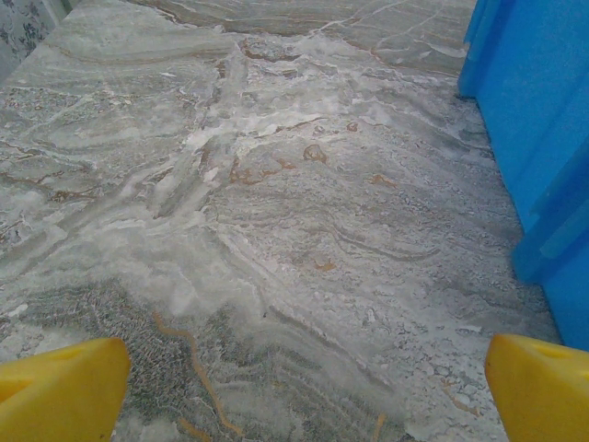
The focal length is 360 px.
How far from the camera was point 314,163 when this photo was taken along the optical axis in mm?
209

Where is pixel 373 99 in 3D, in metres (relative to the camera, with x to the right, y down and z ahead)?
(0.050, -0.082, 0.243)

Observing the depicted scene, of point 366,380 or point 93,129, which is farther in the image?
point 93,129

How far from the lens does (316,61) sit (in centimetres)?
27.3

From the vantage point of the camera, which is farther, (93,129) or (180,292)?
(93,129)

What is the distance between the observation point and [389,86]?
0.826 feet

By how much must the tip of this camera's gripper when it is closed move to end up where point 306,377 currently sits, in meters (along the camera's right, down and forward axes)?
(0.002, 0.026, 0.047)

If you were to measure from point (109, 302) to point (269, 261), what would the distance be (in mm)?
73

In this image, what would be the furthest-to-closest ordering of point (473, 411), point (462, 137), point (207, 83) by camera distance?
point (207, 83), point (462, 137), point (473, 411)

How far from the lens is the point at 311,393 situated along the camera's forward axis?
137 millimetres

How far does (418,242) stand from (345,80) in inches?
5.50

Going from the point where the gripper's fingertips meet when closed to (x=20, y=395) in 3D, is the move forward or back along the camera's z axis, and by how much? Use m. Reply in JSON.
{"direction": "back", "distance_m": 0.030}

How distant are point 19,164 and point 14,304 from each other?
0.097 m

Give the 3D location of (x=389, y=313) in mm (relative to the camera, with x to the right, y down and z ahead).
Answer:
(39, 39, 155)

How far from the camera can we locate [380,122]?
9.01 inches

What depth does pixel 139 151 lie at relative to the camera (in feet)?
0.716

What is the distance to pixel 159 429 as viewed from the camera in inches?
5.13

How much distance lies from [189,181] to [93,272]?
2.63 inches

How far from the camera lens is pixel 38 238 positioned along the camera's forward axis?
18.1cm

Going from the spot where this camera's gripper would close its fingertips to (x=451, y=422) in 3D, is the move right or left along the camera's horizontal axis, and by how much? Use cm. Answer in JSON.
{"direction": "right", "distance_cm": 5.4}

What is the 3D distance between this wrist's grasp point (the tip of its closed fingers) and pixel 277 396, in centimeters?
5.4

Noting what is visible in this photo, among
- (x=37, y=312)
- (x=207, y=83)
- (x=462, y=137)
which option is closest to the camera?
(x=37, y=312)

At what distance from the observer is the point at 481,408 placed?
13.2cm

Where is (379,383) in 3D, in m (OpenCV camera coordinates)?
(0.031, 0.062, 0.138)

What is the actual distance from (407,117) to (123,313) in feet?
0.643

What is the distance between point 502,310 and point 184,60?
10.66 inches

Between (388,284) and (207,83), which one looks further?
(207,83)
